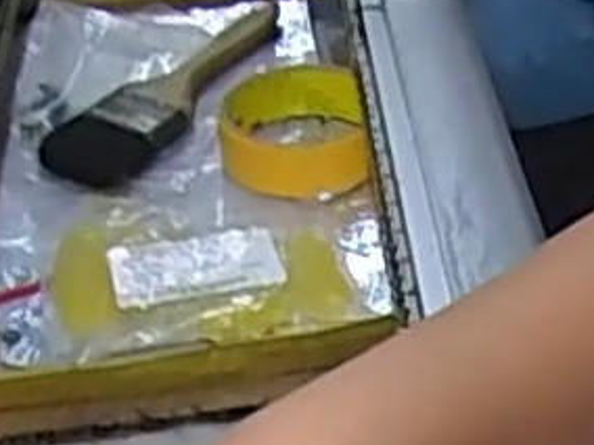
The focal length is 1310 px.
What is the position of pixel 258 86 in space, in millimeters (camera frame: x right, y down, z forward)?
(-20, -72, 699)

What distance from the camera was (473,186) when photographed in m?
0.478

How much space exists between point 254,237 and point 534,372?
0.343m

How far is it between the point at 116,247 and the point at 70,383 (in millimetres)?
85

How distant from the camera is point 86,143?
0.678 metres

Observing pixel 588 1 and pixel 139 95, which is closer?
pixel 139 95

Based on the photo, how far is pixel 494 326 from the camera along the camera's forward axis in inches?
10.99

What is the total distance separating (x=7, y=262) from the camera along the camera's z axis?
0.617 metres

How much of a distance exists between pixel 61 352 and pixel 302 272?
11.1 centimetres

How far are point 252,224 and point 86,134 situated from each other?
113mm

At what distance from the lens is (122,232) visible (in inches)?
24.79

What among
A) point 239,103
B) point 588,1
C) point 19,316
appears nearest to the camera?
point 19,316

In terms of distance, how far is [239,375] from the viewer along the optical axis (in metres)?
0.555

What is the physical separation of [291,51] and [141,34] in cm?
8.8

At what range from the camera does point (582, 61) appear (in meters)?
0.942

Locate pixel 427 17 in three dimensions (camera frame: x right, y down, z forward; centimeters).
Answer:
(5.9, -9.3, 59.0)

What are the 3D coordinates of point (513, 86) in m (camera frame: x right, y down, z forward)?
(0.159, -0.100, 0.950)

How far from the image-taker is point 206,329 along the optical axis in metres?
0.567

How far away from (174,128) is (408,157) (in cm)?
20.8

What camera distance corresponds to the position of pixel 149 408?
21.98 inches

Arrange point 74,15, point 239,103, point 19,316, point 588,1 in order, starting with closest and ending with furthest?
point 19,316 → point 239,103 → point 74,15 → point 588,1

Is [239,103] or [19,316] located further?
[239,103]
